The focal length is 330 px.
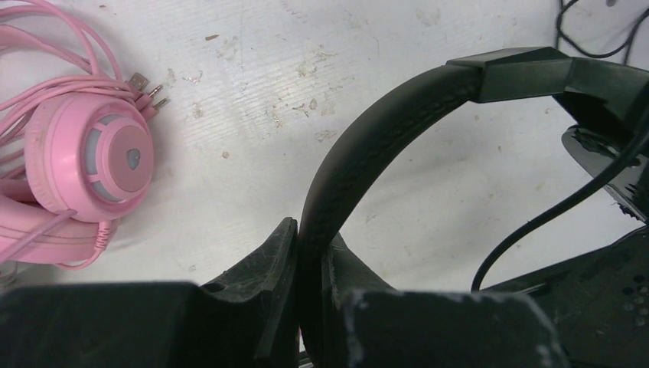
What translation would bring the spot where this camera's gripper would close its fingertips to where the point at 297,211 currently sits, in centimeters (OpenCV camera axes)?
(-2.1, 0.8, 19.8)

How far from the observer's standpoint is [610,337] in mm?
142

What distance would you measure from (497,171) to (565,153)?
0.255 ft

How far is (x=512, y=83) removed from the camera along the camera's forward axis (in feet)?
0.294

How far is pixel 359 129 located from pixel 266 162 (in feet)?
0.814

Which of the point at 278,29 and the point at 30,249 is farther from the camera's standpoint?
the point at 278,29

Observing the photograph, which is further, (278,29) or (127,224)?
(127,224)

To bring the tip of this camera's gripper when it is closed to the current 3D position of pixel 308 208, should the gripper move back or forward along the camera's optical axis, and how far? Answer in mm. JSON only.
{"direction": "back", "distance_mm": 46}

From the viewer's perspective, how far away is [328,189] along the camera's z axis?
0.096 meters

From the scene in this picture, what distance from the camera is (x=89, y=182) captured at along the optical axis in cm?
23.6

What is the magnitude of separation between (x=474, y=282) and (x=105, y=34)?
44.5 centimetres

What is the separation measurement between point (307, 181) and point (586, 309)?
0.243 m

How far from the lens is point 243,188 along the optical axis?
33.8 cm

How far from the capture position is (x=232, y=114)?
12.69 inches

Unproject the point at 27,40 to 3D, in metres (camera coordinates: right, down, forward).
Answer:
(-0.228, -0.114, 0.254)

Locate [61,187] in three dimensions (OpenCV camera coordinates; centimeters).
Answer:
(-17.8, 0.0, 22.4)

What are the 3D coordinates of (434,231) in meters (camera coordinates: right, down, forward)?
(0.123, 0.048, 0.364)

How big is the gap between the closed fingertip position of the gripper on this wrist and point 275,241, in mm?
40

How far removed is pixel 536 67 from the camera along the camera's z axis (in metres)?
0.089

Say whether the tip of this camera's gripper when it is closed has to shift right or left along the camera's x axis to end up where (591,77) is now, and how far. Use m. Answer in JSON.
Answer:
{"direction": "right", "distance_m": 0.081}

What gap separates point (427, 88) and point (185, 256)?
326 millimetres

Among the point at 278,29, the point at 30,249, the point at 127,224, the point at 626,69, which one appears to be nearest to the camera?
the point at 626,69

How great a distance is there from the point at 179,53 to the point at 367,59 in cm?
17.8

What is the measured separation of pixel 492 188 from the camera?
14.13 inches

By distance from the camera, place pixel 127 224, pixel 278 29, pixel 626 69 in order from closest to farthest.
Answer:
pixel 626 69, pixel 278 29, pixel 127 224

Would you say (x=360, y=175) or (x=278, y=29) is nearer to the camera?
(x=360, y=175)

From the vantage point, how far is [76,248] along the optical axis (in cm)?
25.6
